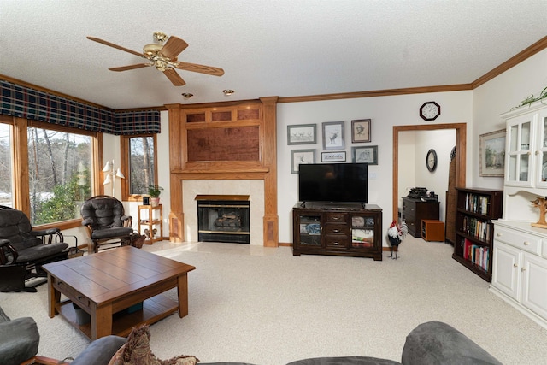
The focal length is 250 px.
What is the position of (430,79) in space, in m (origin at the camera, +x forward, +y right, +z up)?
(3.62, 2.25, 1.47)

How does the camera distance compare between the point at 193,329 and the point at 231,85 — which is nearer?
the point at 193,329

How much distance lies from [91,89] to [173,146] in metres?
1.49

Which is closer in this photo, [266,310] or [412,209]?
[266,310]

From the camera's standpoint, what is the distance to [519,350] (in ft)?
6.02

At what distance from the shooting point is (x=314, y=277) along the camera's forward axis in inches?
124

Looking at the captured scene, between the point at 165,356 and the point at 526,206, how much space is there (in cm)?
371

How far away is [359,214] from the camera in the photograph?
3.79m

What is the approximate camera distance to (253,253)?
4137 millimetres

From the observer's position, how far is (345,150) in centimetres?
427

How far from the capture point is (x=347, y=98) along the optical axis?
4223 mm

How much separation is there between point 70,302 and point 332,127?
4.04 m

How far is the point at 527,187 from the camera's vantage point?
2473 millimetres

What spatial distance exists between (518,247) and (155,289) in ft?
11.0

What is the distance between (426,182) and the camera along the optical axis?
595cm

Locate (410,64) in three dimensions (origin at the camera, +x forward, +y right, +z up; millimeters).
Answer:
(3084, 1675, 1440)

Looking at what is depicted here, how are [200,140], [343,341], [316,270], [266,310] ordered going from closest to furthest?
1. [343,341]
2. [266,310]
3. [316,270]
4. [200,140]

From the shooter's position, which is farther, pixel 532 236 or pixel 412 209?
pixel 412 209

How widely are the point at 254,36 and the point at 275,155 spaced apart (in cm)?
222

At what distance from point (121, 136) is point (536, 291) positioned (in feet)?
21.1

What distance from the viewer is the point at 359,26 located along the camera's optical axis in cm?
229

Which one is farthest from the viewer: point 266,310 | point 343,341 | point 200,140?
point 200,140

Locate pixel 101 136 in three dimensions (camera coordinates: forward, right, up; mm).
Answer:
(4879, -3326, 891)
